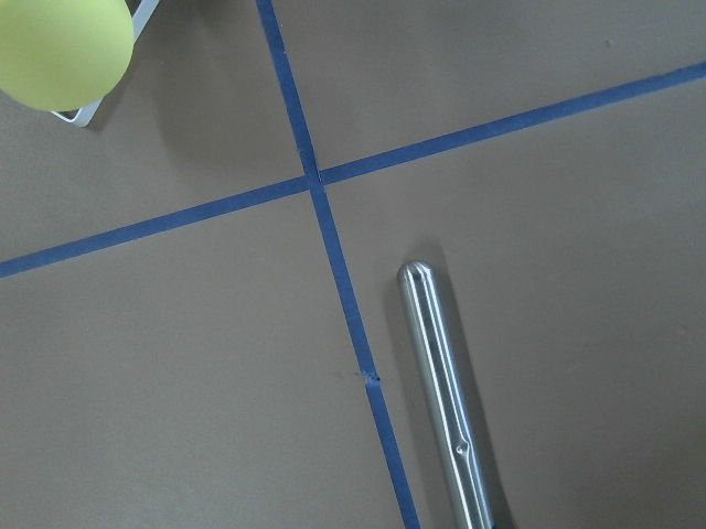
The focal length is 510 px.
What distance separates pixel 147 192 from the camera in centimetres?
33.7

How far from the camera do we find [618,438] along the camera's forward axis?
0.34 m

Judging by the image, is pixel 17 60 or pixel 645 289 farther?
pixel 645 289

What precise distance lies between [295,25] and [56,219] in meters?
0.20

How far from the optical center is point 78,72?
239 mm

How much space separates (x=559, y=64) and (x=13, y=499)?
466 millimetres

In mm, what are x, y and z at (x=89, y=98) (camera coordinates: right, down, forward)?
(-131, -84, 255)

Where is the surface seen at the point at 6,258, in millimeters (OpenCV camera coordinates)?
(-232, -6, 341)

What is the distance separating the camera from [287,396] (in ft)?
1.12

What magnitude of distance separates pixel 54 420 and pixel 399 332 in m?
0.24

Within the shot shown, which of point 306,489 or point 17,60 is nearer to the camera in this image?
point 17,60

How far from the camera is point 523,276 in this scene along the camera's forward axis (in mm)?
336

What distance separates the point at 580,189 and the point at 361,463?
0.23 metres

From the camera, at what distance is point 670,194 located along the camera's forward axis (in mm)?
332

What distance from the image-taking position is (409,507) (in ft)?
1.13

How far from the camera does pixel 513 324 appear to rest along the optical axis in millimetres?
337

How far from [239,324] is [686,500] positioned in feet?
1.05

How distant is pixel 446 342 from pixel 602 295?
4.26 inches

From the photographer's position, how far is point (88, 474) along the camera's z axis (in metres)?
0.35

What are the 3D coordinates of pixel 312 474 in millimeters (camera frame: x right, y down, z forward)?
(-27, 139, 344)
